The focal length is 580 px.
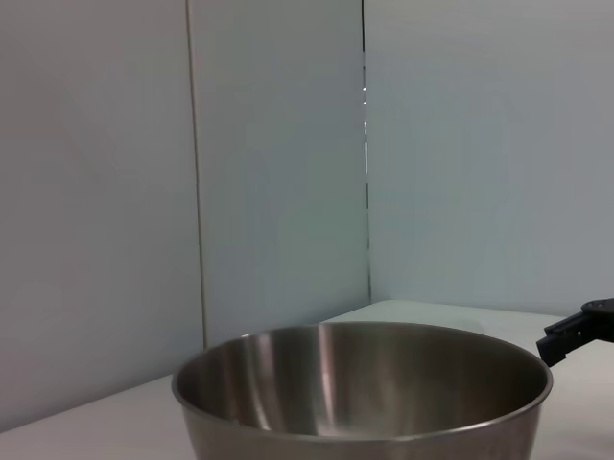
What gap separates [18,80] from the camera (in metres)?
0.50

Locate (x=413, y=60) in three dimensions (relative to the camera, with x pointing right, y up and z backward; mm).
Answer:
(176, 270, -922)

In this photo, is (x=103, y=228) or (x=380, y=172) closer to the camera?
(x=103, y=228)

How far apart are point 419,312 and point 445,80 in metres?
0.35

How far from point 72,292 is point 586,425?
45.5 cm

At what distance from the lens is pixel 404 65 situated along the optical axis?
93.2cm

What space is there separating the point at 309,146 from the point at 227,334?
30.4 cm

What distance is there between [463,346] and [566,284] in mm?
469

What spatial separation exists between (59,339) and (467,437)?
0.41m

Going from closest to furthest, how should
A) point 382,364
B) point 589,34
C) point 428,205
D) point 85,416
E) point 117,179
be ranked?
1. point 382,364
2. point 85,416
3. point 117,179
4. point 589,34
5. point 428,205

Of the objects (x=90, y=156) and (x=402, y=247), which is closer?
(x=90, y=156)

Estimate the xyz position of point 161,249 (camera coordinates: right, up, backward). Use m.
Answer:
(-0.149, -0.018, -0.628)

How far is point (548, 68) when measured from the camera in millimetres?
801

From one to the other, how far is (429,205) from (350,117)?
189 mm

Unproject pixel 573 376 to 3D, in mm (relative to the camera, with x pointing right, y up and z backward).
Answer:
(268, -141, -580)

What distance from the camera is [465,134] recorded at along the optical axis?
2.877 feet

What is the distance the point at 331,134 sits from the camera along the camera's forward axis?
2.943 feet

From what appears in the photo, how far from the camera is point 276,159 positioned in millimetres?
787

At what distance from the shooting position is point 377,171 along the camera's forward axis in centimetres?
97.2

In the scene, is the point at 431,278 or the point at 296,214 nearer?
the point at 296,214

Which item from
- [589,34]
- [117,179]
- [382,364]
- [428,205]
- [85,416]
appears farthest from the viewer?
[428,205]

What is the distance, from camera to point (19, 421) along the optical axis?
0.51 metres

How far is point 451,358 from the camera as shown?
41.4 cm
